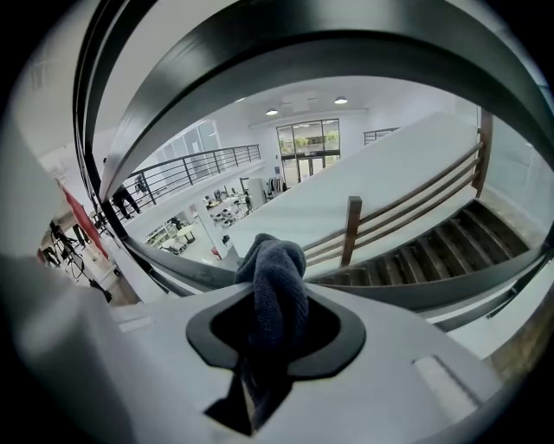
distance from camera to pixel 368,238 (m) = 1.62
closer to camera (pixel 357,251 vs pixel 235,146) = pixel 357,251
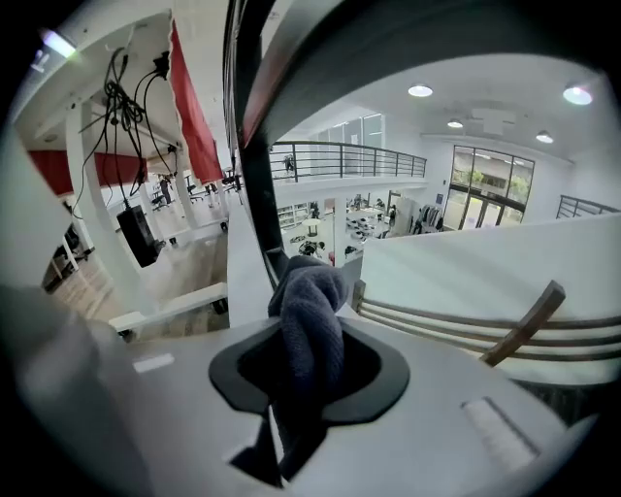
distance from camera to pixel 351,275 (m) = 4.36
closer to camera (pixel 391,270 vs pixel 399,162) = pixel 391,270
